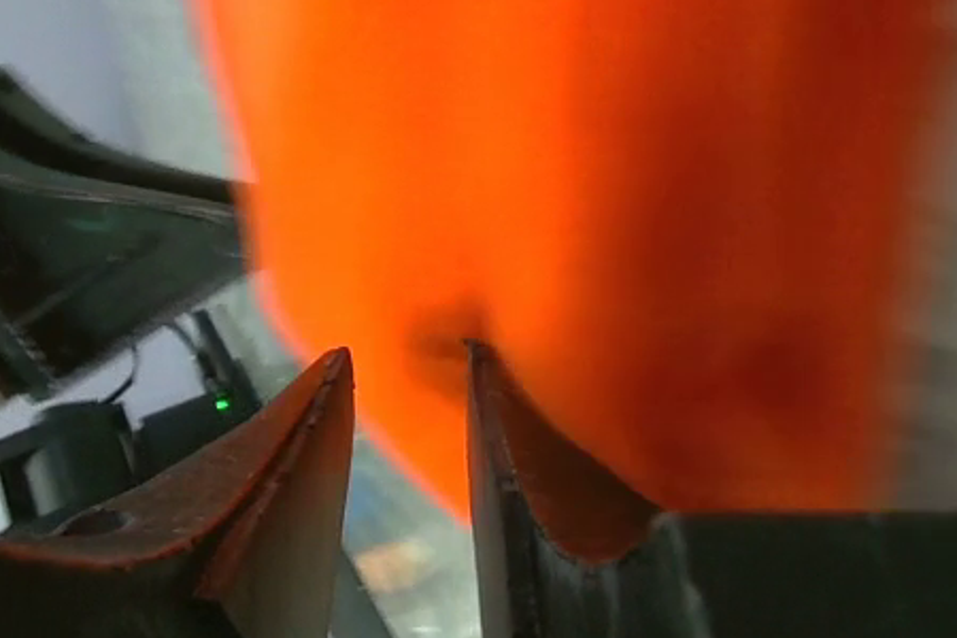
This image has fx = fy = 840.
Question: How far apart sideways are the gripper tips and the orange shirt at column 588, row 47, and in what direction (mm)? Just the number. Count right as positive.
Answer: +25

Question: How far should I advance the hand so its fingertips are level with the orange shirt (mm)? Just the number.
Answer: 11

